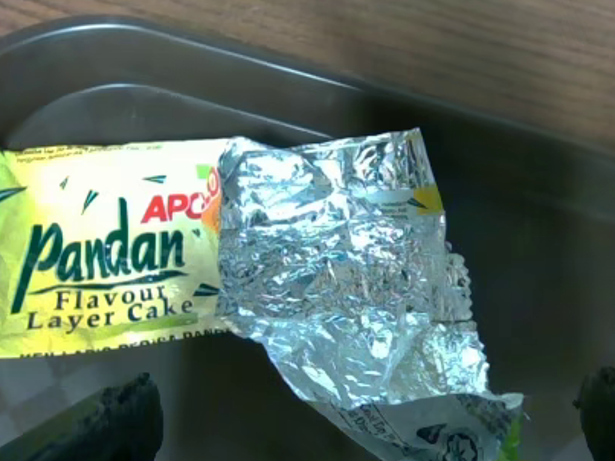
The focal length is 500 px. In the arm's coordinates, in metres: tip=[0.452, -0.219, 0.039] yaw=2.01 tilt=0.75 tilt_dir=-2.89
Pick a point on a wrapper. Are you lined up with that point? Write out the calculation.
Wrapper: pixel (275, 245)
Going straight down, the gripper lands at: (363, 397)
Offset right in the picture ~ -0.019 m
Offset up in the picture ~ 0.038 m
Picture right, in the arm's axes = (cos(yaw), sin(yaw)) = (cos(2.01), sin(2.01)) = (-0.425, 0.905)
Picture up, in the arm's axes = (-sin(yaw), cos(yaw)) = (-0.905, -0.425)
Move = offset right * picture right + offset up * picture up = -0.019 * (-0.425, 0.905) + 0.038 * (-0.905, -0.425) = (-0.026, -0.033) m
Goal = tip + move = (0.452, -0.219) + (-0.026, -0.033) = (0.426, -0.252) m
Length of the move = sqrt((-0.026)**2 + (-0.033)**2) = 0.042 m
Lined up (within 0.02 m)? 0.042 >= 0.02, so no
